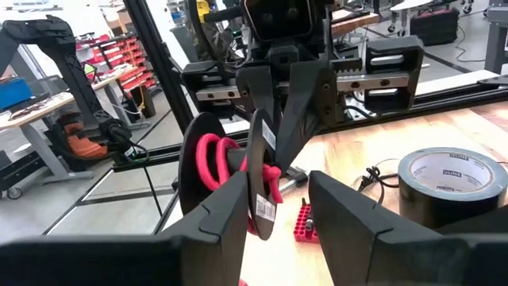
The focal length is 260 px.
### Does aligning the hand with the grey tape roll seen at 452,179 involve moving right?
Yep.

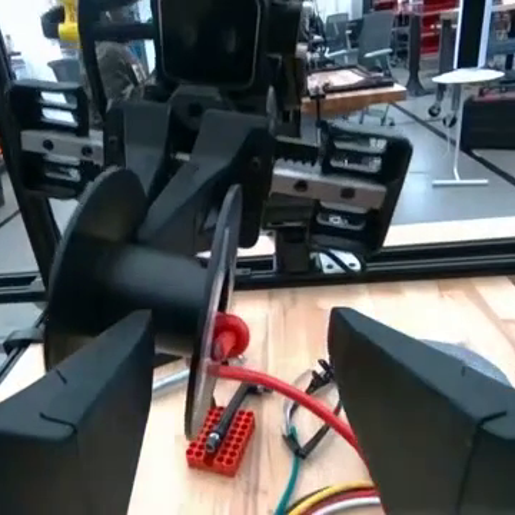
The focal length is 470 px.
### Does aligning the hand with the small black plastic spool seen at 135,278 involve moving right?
Nope.

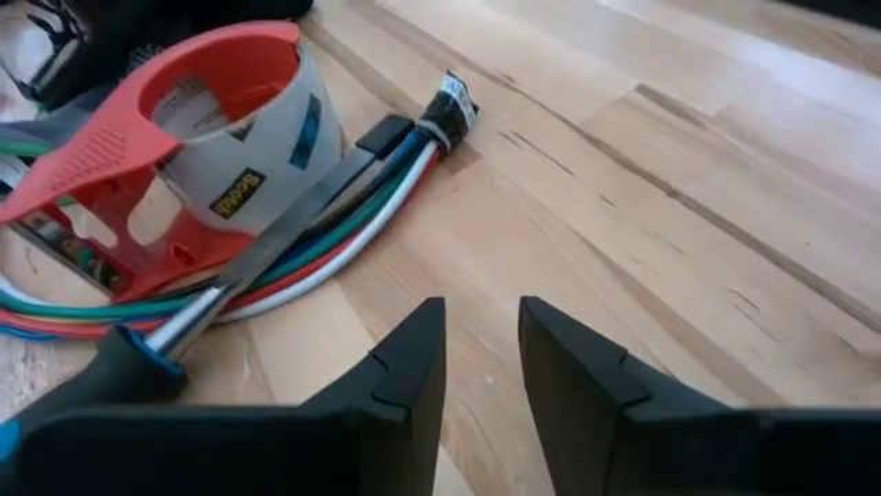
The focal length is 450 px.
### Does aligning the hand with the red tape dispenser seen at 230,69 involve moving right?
Nope.

